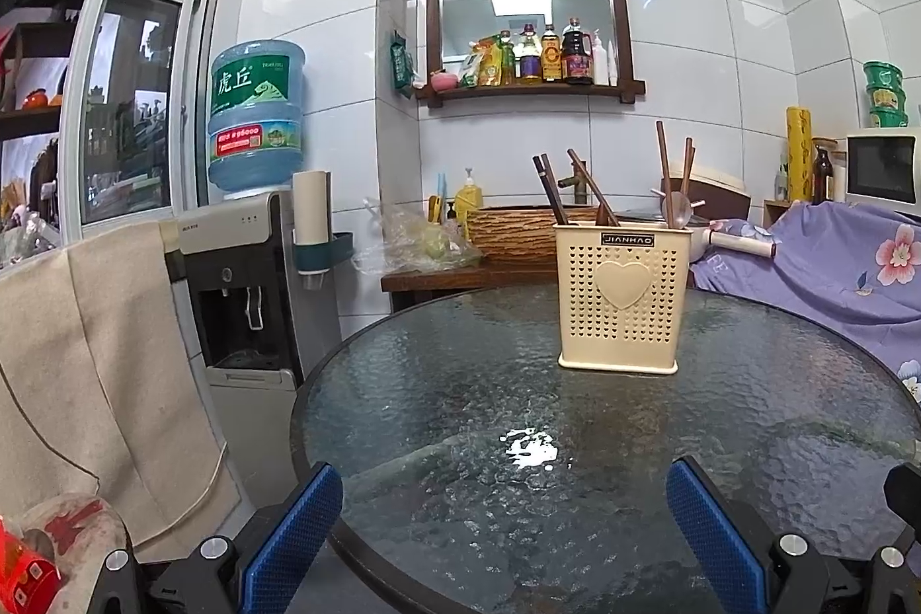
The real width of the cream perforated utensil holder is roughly 5 inches.
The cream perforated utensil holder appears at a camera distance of 16 inches.
